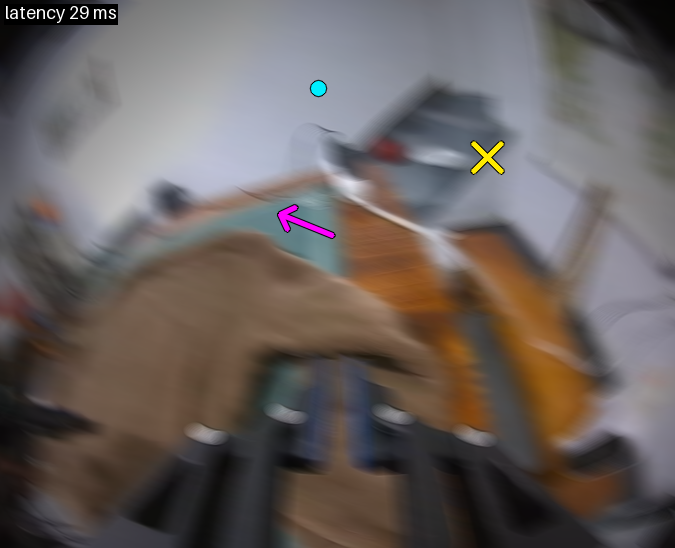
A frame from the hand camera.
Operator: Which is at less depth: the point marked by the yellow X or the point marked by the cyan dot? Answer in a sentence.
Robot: The point marked by the yellow X is closer.
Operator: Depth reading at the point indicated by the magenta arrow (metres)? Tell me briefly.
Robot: Depth: 0.55 m.
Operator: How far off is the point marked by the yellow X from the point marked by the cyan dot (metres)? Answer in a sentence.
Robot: It's about 1.25 m.
